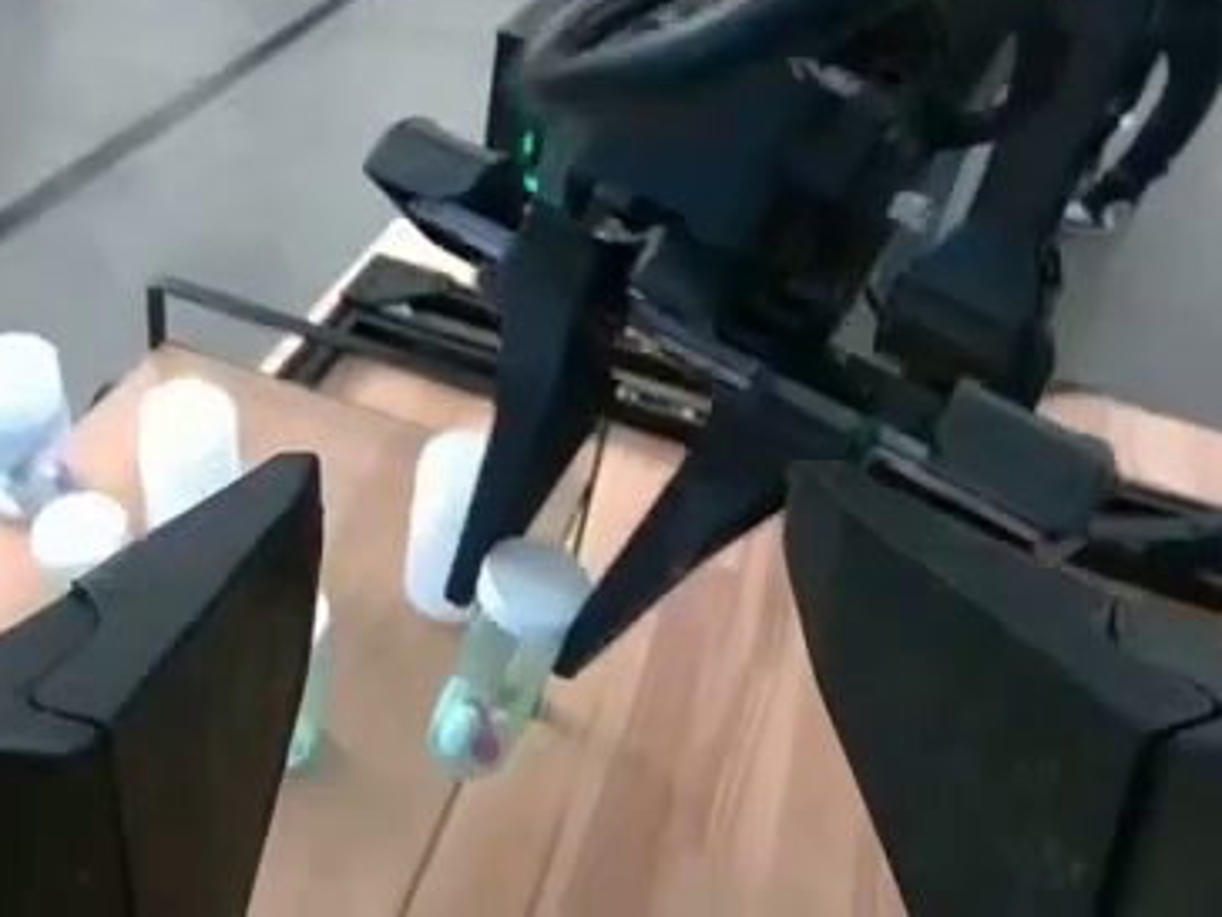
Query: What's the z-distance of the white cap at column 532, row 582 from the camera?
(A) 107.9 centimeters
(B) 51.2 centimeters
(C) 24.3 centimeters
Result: (C)
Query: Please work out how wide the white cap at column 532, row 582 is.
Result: 2.1 centimeters
